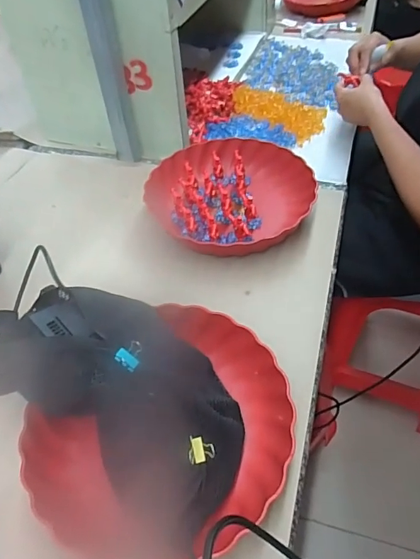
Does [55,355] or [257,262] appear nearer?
[55,355]

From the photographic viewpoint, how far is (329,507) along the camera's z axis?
1199mm

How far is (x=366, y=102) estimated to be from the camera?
0.679 meters

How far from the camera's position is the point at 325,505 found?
1204mm

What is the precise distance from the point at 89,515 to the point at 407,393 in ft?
3.152

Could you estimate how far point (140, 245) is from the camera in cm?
62.4

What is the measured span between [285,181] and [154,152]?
24.8 centimetres

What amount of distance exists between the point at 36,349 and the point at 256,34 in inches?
38.66

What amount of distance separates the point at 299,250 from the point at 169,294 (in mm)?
190

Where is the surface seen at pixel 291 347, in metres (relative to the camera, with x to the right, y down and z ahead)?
(0.094, 0.079, 0.507)

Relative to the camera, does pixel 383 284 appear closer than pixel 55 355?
No

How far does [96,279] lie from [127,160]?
0.263 m

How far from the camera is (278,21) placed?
1151mm

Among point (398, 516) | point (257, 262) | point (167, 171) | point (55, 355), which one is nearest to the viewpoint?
point (55, 355)

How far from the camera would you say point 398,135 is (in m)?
0.641

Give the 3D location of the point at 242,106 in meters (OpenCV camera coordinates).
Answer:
(0.064, -0.341, 0.842)

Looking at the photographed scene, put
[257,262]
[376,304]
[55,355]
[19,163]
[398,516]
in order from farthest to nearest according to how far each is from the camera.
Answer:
[398,516]
[376,304]
[19,163]
[257,262]
[55,355]

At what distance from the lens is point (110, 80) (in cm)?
63.5

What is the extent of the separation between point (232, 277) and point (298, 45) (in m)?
0.742

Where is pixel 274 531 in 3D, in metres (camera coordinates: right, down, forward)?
(0.056, 0.217, 0.382)

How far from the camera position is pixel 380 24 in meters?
1.624

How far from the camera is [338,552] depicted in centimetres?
115.9

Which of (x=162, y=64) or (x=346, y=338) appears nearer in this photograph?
(x=162, y=64)
